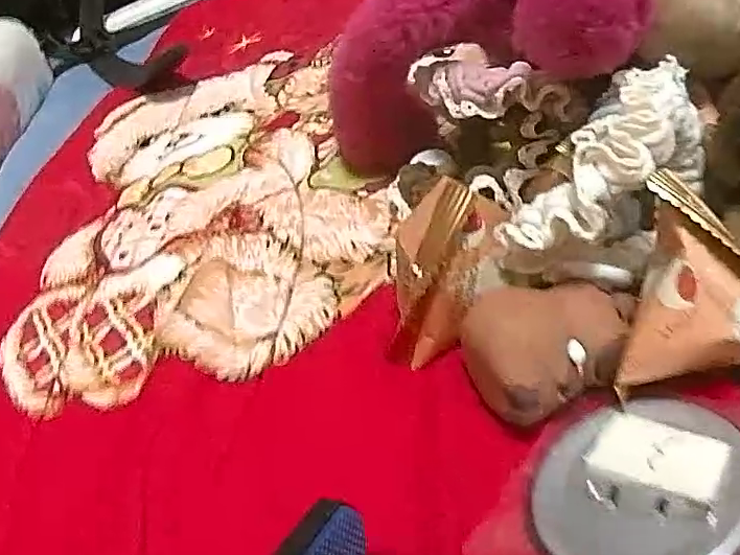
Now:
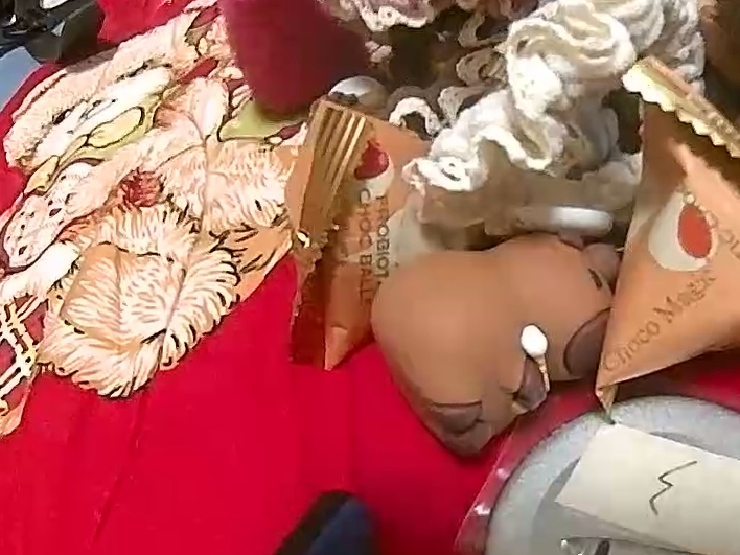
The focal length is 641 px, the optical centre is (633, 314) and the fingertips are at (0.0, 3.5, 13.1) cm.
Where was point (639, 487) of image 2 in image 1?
[641, 453]
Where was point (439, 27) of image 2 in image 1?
[504, 119]
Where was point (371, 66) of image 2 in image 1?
[439, 138]
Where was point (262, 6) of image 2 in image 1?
[367, 87]
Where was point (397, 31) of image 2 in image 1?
[473, 120]
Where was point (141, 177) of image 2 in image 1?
[241, 208]
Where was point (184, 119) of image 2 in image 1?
[273, 163]
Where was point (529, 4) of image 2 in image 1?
[577, 112]
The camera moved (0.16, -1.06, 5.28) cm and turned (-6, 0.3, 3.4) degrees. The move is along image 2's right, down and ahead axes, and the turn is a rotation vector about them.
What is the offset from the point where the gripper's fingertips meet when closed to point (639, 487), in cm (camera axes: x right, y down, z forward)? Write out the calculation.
Same point in image 1: (641, 453)
Lens distortion: small
Corrected for the turn = (641, 453) rotated by (6, -0.3, -3.4) degrees = (644, 383)
Shift in y = 383 − 487 = -104 px
Pixels from centre = 383 − 314 = 69 px
Depth = (focal length × move down − pixels from centre × move ahead) / shift = (641 × (-1.06) − 69 × 5.28) / (-104) = (-679.46 − 364.32) / (-104) = -1043.78 / (-104) = 10.0 cm
Right of the camera = (x − centre x) × depth / focal length = (639 − 633) × 10.0 / 641 = 0.1 cm
Down from the camera = (y − centre y) × depth / focal length = (487 − 314) × 10.0 / 641 = 2.7 cm
Offset = (right, down, depth) − fingertips = (0.1, 2.7, 10.0) − (0.0, 3.5, 13.1) = (0.1, -0.8, -3.1) cm
Would the fingertips close on that exact spot? maybe
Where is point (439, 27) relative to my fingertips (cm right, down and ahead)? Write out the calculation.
Same point in image 1: (504, 119)
Lens distortion: too large to triangulate
Depth ≈ 15.6 cm
Right of the camera ≈ -5.3 cm
Down from the camera ≈ -7.8 cm
Offset = (right, down, depth) − fingertips = (-5.3, -7.8, 15.6) − (0.0, 3.5, 13.1) = (-5.3, -11.3, 2.5) cm
Would the fingertips close on that exact spot? no
